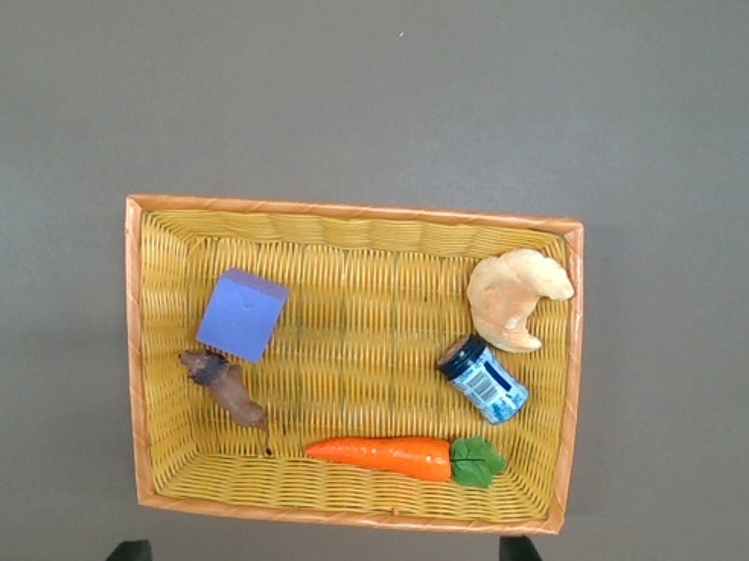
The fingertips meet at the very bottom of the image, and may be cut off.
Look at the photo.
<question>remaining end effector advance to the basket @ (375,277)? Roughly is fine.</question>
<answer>approximately 41 cm</answer>
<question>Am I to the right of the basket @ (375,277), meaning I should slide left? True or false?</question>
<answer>false</answer>
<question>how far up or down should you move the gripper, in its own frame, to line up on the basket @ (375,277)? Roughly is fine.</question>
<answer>7 cm up</answer>
